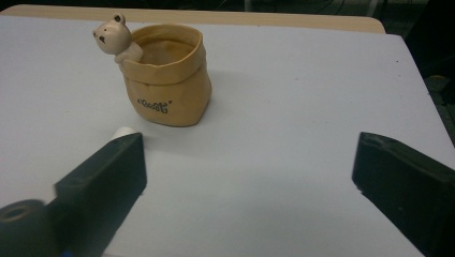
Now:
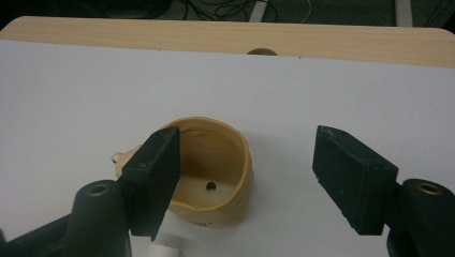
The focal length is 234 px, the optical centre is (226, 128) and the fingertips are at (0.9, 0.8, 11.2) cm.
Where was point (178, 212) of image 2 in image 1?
[135, 93]
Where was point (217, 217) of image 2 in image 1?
[173, 92]
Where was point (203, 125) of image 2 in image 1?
[170, 31]
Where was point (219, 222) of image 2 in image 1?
[177, 99]
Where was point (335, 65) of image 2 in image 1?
[285, 31]
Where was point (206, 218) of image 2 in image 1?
[163, 97]
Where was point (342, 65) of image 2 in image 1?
[291, 31]
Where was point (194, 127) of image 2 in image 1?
[163, 35]
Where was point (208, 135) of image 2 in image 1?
[176, 48]
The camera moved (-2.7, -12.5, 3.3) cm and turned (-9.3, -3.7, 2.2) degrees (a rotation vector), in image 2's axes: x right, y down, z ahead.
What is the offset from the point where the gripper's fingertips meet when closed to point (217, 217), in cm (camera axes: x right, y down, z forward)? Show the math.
In image 1: (173, 92)
Lens distortion: small
Without the rotation = (173, 92) rotated by (9.3, 3.7, -2.2) degrees = (185, 54)
Parallax in y = 54 − 217 = -163 px
Pixels from centre = 54 − 128 = -74 px
Depth = (focal length × move down − pixels from centre × move ahead) / parallax = (234 × (-12.5) − (-74) × 3.3) / (-163) = (-2925 − (-244.2)) / (-163) = -2680.8 / (-163) = 16.4 cm
Right of the camera = (x − centre x) × depth / focal length = (217 − 226) × 16.4 / 234 = -0.6 cm
Down from the camera = (y − centre y) × depth / focal length = (217 − 128) × 16.4 / 234 = 6.2 cm
Offset = (right, down, depth) − fingertips = (-0.6, 6.2, 16.4) − (0.9, 0.8, 11.2) = (-1.5, 5.4, 5.2) cm
Is that point where the fingertips would close? no
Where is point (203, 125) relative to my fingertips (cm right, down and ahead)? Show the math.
In image 1: (170, 31)
Lens distortion: small
Without the rotation = (170, 31) rotated by (9.3, 3.7, -2.2) degrees = (177, -13)
Parallax in y = -13 − 125 = -138 px
Pixels from centre = -13 − 128 = -141 px
Depth = (focal length × move down − pixels from centre × move ahead) / parallax = (234 × (-12.5) − (-141) × 3.3) / (-138) = (-2925 − (-465.3)) / (-138) = -2459.7 / (-138) = 17.8 cm
Right of the camera = (x − centre x) × depth / focal length = (203 − 226) × 17.8 / 234 = -1.7 cm
Down from the camera = (y − centre y) × depth / focal length = (125 − 128) × 17.8 / 234 = -0.2 cm
Offset = (right, down, depth) − fingertips = (-1.7, -0.2, 17.8) − (0.9, 0.8, 11.2) = (-2.6, -1.0, 6.6) cm
Is that point where the fingertips would close? no
